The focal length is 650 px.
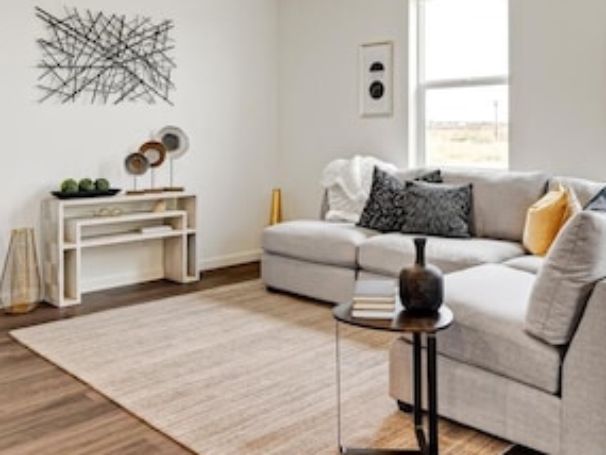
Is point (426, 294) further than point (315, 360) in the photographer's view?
No

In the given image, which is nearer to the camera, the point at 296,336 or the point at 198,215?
the point at 296,336

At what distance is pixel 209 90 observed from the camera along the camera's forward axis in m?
5.52

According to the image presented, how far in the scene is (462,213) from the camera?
4.26m

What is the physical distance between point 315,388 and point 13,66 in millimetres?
3039

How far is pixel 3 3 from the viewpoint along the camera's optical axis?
4.24m

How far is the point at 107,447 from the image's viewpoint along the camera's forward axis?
8.43ft

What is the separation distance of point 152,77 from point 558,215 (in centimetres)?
322

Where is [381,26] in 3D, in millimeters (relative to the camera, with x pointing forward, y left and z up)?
(5169, -649, 1662)

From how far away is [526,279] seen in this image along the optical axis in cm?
297

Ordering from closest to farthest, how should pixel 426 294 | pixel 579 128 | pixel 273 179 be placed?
1. pixel 426 294
2. pixel 579 128
3. pixel 273 179

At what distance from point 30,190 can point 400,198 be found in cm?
259

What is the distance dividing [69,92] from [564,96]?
3.47 meters

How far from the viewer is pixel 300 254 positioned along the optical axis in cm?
453

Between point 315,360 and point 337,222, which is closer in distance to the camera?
point 315,360

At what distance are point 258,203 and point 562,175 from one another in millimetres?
2774

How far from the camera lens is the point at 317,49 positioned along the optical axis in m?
5.67

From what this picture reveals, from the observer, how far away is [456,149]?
4899 mm

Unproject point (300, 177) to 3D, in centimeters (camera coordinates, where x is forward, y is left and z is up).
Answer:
(597, 2, 48)

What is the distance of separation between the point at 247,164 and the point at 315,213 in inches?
30.1

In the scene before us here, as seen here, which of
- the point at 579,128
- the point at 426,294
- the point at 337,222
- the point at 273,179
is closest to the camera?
the point at 426,294

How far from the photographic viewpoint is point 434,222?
427 cm

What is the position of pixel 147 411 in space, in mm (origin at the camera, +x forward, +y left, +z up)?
(2839, 650, -751)
